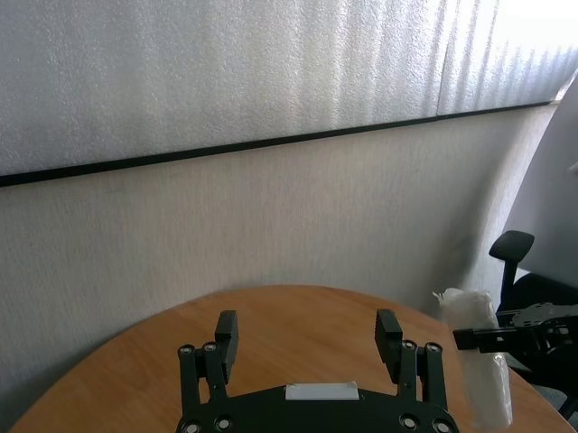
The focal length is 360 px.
Now determine: the black office chair at (512, 248) or the distant sandbag at (478, 370), which is farther from the camera?
the black office chair

Now determine: the point at (42, 323) or the point at (457, 111), which is farther from the camera?
the point at (457, 111)

Now determine: the point at (106, 111) or the point at (35, 380), which is farther from the camera?
the point at (35, 380)

Now determine: the point at (152, 116) or the point at (75, 65), which is farther from the camera?
the point at (152, 116)

Give me the direct distance from the black office chair at (512, 248) to the distant sandbag at (478, 370). Report lengths in cm. No need to be exact.
about 87 cm

